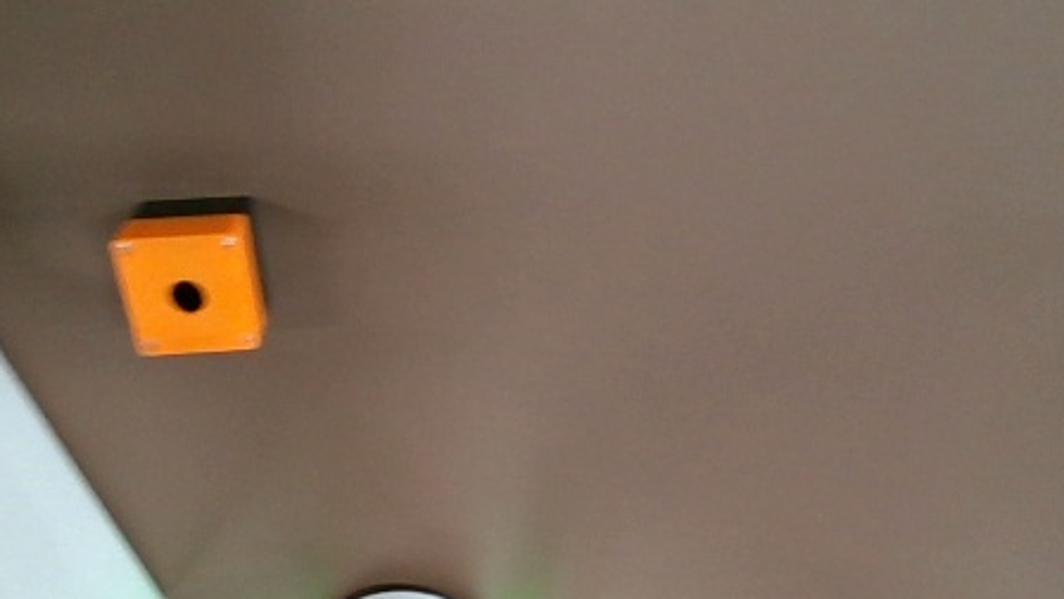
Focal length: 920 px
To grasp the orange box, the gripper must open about 82mm.
